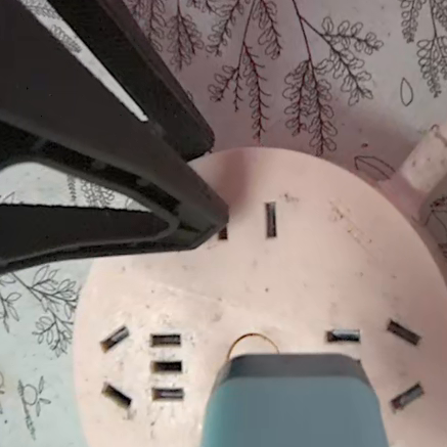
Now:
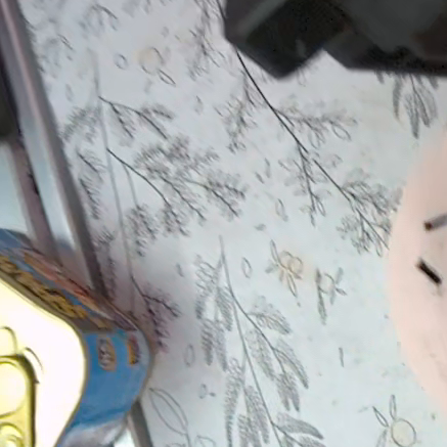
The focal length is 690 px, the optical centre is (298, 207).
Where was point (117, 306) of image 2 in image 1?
out of view
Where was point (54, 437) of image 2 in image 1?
out of view
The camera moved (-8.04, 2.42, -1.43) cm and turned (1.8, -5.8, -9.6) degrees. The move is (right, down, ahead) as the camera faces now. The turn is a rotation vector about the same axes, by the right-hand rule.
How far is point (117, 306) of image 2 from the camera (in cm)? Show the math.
In image 1: out of view, so can't triangulate
Depth by eye ≈ 26.5 cm
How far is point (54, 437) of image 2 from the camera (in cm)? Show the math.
In image 1: out of view, so can't triangulate
Depth by eye ≈ 21.0 cm
